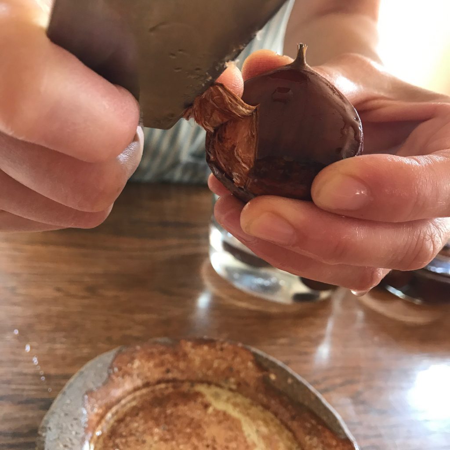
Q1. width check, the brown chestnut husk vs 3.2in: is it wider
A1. no

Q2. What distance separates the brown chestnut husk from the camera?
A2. 6.1in

